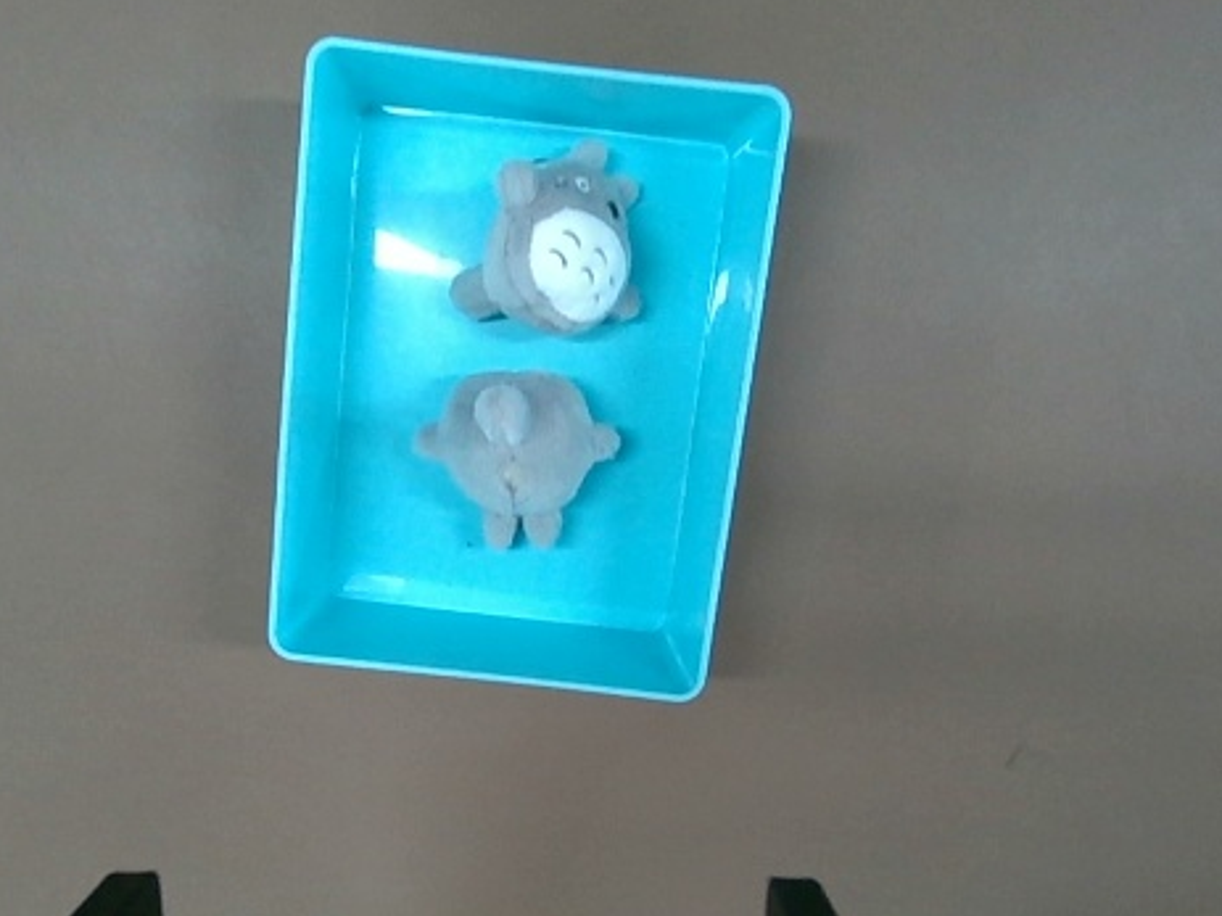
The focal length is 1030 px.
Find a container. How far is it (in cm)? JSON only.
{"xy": [296, 381], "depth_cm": 54.7}
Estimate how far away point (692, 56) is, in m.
0.594
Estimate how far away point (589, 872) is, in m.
0.700
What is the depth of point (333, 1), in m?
0.588
